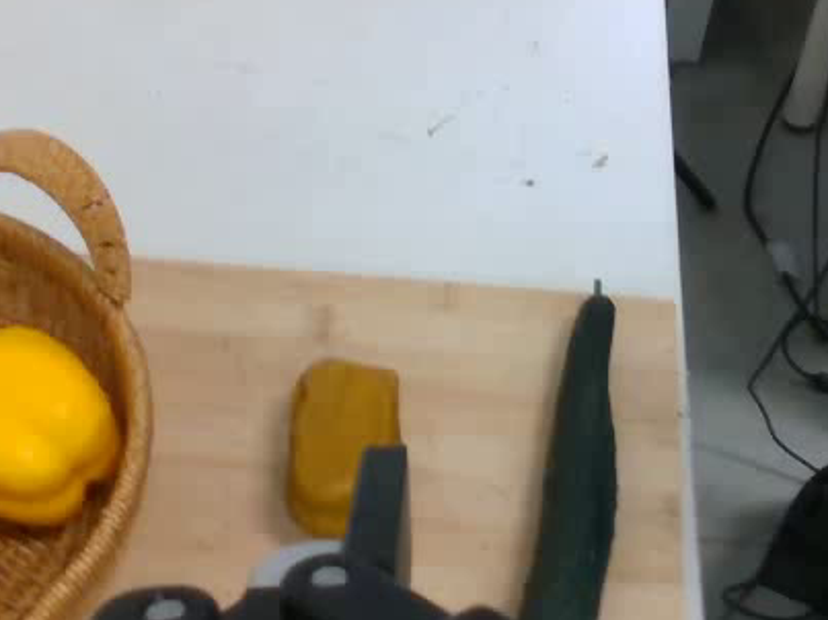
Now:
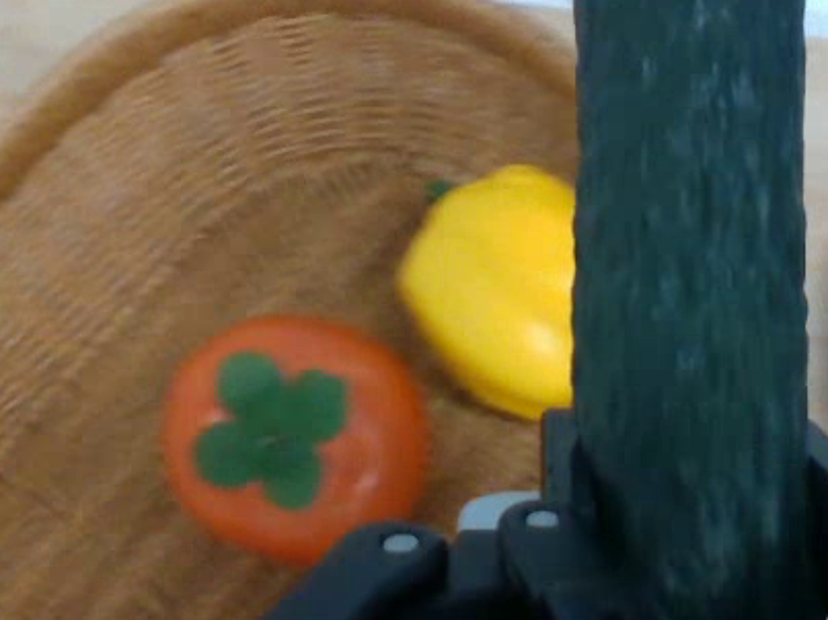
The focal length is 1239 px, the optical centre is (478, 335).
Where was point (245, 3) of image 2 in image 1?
out of view
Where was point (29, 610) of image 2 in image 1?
out of view
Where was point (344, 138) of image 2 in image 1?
out of view
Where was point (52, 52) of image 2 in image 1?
out of view
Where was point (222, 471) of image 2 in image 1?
out of view
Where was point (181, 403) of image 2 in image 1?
out of view
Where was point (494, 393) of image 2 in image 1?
out of view
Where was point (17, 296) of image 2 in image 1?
out of view
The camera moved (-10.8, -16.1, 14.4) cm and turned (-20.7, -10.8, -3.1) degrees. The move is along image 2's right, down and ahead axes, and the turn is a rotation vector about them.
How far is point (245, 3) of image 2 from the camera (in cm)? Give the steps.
In image 1: out of view, so can't triangulate
Estimated depth ≈ 43.3 cm
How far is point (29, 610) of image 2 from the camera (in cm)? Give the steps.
In image 1: out of view, so can't triangulate
Estimated depth ≈ 45.5 cm
